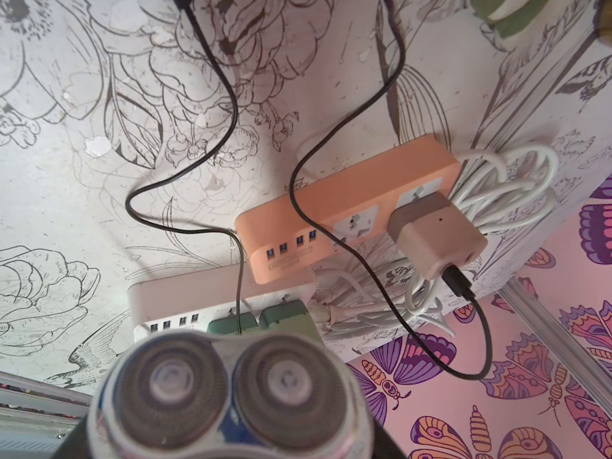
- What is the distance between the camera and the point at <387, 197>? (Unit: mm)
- ~241 mm
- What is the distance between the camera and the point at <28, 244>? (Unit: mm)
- ~153 mm
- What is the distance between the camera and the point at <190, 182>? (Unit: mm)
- ~181 mm
